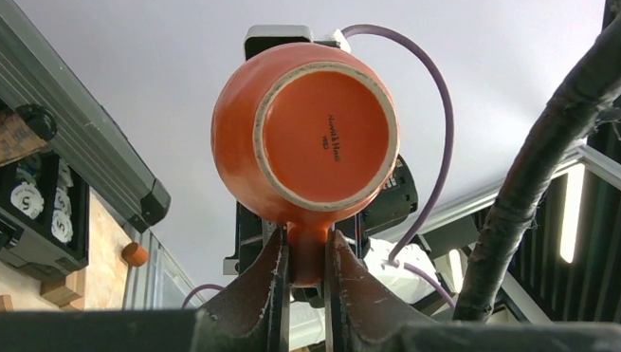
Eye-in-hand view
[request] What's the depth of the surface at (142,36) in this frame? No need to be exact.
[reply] ~60 centimeters.
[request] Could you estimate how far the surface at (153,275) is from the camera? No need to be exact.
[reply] ~70 centimeters.
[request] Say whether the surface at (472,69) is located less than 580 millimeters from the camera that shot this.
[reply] No.
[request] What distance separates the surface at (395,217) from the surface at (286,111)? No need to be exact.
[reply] ~25 centimeters.
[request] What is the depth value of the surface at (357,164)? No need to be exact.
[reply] ~11 centimeters.
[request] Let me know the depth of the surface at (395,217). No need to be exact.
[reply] ~33 centimeters.
